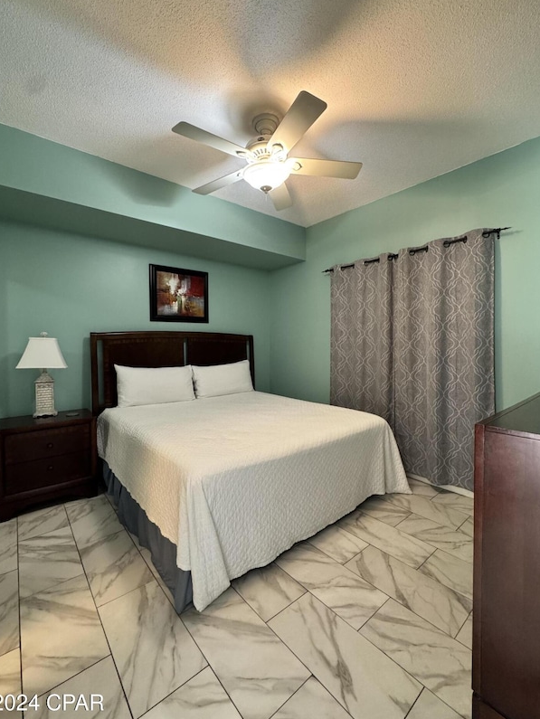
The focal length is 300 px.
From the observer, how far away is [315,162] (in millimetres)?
1768

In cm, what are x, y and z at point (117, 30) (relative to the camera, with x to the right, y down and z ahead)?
(-67, -145, 129)

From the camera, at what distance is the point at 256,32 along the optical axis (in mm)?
1305

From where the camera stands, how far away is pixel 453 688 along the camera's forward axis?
1134 millimetres

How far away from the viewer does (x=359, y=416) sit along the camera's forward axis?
2333 millimetres

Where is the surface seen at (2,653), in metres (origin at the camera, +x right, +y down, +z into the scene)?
(-1.07, 1.17, 1.21)

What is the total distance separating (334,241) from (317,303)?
71 centimetres

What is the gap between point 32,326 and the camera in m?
2.55

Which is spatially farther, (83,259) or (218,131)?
(83,259)

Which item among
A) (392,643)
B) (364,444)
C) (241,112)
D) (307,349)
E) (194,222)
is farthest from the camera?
(307,349)

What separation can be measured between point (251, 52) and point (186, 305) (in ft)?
7.80

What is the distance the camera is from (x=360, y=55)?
4.72ft

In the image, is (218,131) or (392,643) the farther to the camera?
(218,131)

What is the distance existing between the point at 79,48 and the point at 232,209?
66.7 inches

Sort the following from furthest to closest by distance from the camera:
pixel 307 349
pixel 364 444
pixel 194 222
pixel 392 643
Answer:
pixel 307 349
pixel 194 222
pixel 364 444
pixel 392 643

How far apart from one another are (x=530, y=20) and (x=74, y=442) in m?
3.54

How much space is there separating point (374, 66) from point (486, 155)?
133 centimetres

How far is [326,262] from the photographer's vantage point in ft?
11.4

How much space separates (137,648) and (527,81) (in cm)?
328

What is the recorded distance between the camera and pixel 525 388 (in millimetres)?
2206

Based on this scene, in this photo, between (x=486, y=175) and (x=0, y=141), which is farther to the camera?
(x=486, y=175)

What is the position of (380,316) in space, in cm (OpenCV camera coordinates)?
(105, -41, 292)

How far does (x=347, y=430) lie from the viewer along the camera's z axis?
2054 mm
